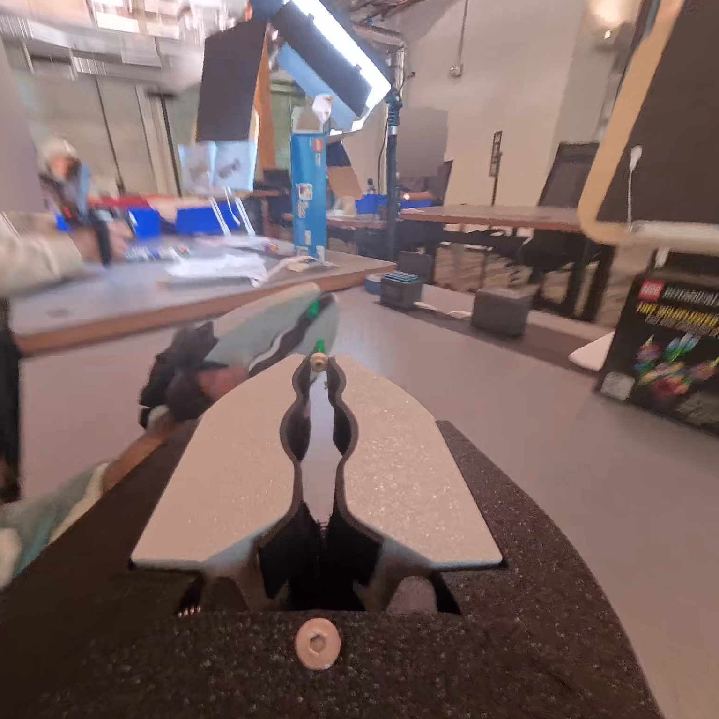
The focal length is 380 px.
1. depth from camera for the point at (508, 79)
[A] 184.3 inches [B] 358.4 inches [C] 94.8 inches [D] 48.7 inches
A
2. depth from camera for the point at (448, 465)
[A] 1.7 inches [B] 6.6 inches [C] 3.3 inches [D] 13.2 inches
C
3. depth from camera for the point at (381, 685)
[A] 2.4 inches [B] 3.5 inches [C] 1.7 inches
C
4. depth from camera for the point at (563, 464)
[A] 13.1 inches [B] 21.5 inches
A
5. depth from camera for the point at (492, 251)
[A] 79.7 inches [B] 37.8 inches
A
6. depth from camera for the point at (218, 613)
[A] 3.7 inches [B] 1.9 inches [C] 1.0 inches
B
